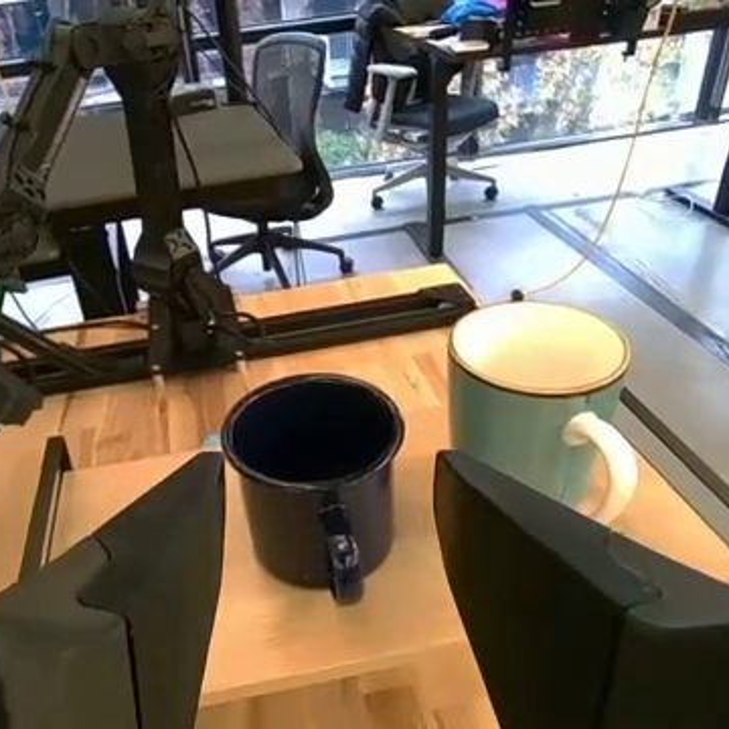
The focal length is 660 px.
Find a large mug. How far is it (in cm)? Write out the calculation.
Position in the image: (539, 357)
Opposite edges: (450, 412), (612, 412)
Span in pixels = 612 - 450 = 162 px
Actual span ≈ 8.3 cm
Distance from the camera = focal length · actual span / span in pixels = 660 · 8.3 / 162 = 33.8 cm
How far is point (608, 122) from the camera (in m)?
4.043
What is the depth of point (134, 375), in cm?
86.1
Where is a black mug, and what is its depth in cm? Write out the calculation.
Position in the image: (314, 426)
Opposite edges: (296, 583), (320, 376)
Span in pixels = √((320 - 296)² + (583 - 376)²) = 208 px
Actual span ≈ 12.4 cm
Distance from the camera = focal length · actual span / span in pixels = 660 · 12.4 / 208 = 39.3 cm
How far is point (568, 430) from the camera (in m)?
0.336
